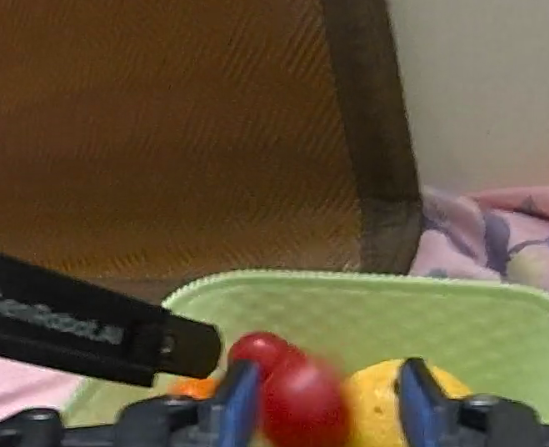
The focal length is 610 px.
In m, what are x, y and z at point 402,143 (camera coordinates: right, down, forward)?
(0.073, -0.046, 0.350)

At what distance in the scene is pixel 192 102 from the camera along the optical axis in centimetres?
36.6

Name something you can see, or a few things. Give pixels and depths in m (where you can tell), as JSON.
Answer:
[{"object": "pale green plastic basket", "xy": [474, 326], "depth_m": 0.249}, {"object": "small glossy red cherry tomato", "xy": [305, 411]}]

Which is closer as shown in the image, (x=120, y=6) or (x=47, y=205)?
(x=120, y=6)

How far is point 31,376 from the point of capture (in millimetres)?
310

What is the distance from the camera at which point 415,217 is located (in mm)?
357

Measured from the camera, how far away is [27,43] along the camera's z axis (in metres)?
0.379

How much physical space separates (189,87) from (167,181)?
0.207ft

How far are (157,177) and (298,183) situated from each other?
0.092 meters

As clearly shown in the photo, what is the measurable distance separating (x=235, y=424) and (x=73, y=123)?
1.082ft

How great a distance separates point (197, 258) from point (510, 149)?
203mm

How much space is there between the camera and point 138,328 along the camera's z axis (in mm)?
131

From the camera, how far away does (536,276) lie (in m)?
0.318

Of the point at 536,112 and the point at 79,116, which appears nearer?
the point at 536,112

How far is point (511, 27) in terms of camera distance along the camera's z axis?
32.8 cm

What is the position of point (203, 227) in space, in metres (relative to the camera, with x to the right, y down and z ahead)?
(-0.045, 0.002, 0.395)

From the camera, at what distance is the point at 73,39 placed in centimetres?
37.0

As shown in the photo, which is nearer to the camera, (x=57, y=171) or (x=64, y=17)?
(x=64, y=17)
